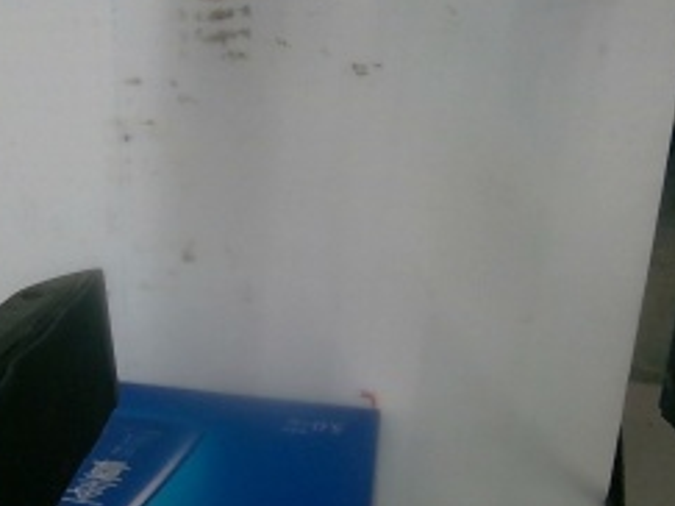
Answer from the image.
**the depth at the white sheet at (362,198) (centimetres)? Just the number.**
33.6

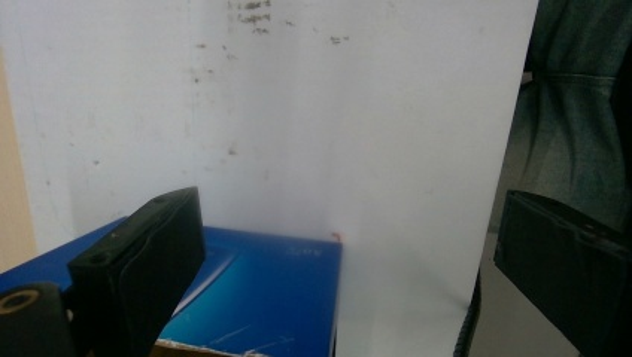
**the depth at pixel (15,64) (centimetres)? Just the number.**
33.0

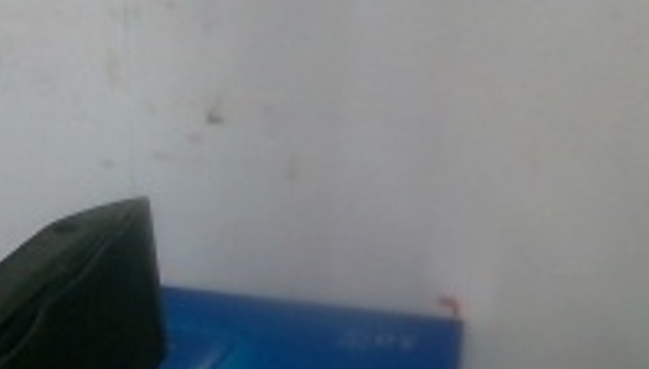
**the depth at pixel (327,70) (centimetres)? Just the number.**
30.7

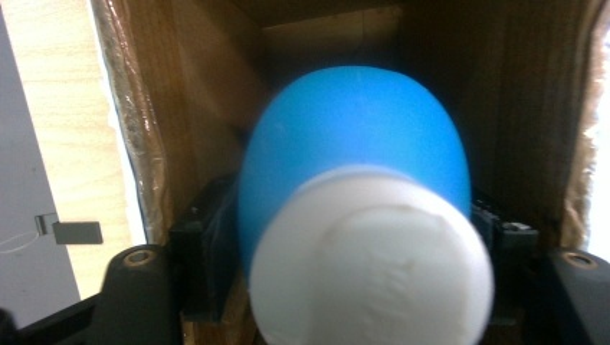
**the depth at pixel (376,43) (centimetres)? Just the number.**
21.2

